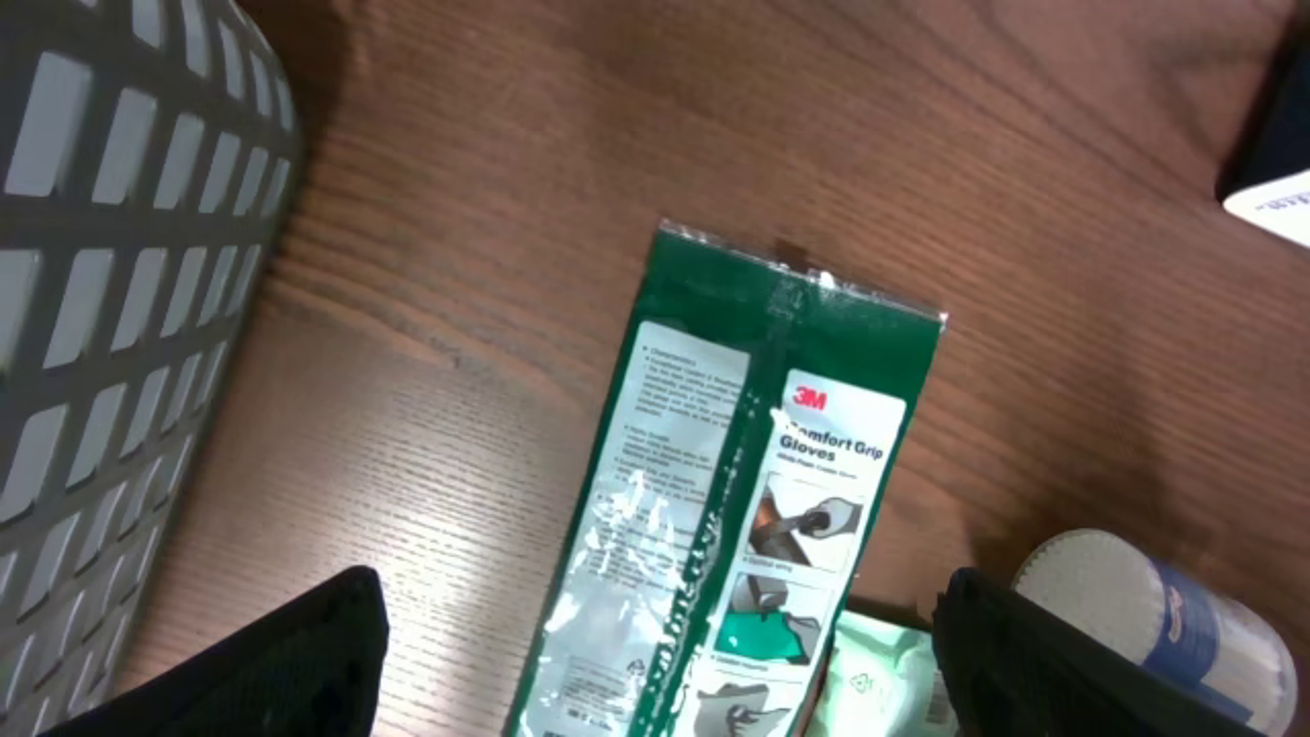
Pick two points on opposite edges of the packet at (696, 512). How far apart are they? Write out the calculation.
Physical size ≈ 13.4 cm
Opposite edges: (586, 477), (854, 564)
Apparent size = √((854 - 586)² + (564 - 477)²) = 282 px
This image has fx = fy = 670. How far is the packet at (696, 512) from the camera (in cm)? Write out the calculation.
Distance = focal length · physical size / apparent size = 670 · 13.4 / 282 = 31.8 cm
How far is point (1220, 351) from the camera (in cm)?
33.9
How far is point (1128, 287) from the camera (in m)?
0.33
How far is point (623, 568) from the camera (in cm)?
29.9
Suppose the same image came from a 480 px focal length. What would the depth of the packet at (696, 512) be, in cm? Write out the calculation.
Distance = focal length · physical size / apparent size = 480 · 13.4 / 282 = 22.8 cm
